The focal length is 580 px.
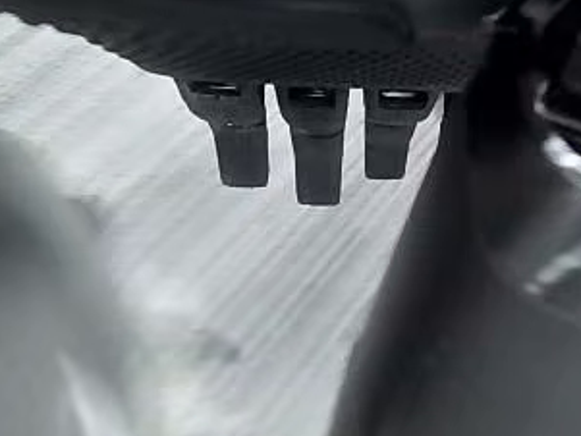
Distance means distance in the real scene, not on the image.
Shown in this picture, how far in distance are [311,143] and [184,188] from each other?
1.700 feet

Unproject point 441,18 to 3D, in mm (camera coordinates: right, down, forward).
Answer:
(17, -22, 63)

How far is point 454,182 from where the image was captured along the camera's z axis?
74 millimetres

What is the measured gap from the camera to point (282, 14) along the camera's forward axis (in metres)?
0.07

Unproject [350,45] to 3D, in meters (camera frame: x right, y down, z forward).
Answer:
(0.007, -0.021, 0.070)

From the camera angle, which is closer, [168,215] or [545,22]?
[545,22]

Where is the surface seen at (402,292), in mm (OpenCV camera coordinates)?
(17, 11, 85)

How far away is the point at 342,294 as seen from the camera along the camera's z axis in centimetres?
67.1

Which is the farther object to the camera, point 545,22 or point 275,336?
point 275,336

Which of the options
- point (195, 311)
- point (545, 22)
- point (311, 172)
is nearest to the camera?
point (545, 22)

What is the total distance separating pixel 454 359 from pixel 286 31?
0.155ft

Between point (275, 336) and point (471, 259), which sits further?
point (275, 336)

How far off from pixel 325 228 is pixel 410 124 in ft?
1.84

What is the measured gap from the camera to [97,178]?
0.63 m

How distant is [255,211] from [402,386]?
1.925 ft

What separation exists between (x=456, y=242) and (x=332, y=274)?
604 millimetres

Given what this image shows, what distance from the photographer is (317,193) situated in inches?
7.27

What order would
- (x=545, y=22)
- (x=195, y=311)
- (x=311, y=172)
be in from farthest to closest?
(x=195, y=311), (x=311, y=172), (x=545, y=22)

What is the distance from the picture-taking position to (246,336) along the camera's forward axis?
63.6 cm

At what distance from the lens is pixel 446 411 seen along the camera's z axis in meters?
0.08

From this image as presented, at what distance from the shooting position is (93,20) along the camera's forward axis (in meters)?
0.07

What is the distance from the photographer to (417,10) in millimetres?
62

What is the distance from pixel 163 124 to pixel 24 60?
0.14 meters
